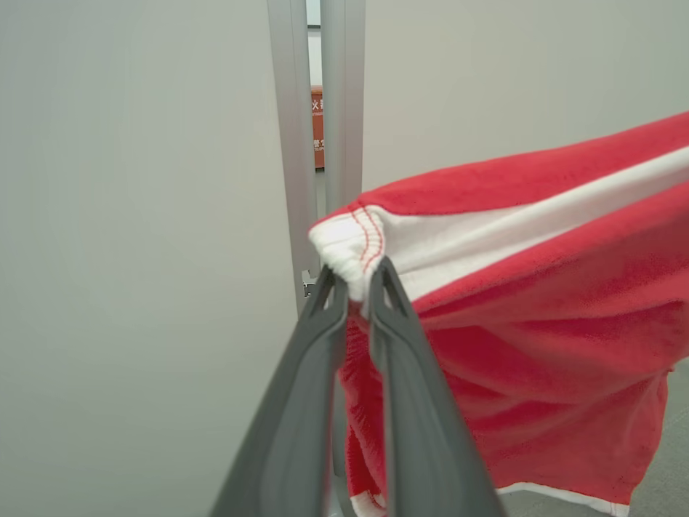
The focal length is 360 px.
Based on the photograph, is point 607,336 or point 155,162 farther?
point 155,162

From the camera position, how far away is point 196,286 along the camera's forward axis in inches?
13.94

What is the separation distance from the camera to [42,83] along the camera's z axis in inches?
9.62

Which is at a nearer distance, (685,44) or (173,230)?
(173,230)

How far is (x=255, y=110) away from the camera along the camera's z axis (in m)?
0.296

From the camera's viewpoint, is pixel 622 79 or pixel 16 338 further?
pixel 622 79

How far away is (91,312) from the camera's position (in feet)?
1.093

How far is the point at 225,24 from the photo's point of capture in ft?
0.857

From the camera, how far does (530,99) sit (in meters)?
0.368

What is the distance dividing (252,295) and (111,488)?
324mm

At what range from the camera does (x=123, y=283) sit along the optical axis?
0.330 m

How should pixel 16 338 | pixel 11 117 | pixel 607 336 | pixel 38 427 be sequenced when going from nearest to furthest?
pixel 607 336, pixel 11 117, pixel 16 338, pixel 38 427

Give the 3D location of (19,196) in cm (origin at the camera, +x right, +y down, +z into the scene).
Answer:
(-25.9, -4.9, 27.2)

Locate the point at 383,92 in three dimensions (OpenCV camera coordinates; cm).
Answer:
(3.6, -15.3, 32.0)

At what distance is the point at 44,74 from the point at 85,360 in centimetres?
26.4

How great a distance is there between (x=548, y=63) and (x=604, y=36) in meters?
0.075

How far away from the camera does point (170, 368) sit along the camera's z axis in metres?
0.389

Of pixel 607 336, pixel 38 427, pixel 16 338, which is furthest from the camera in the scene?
pixel 38 427

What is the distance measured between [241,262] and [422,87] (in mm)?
243

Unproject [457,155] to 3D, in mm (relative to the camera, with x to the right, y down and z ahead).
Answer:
(120, -110, 372)

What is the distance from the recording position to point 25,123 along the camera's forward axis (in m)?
0.252

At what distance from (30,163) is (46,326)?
0.504 ft

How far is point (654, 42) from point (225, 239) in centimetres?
52.6
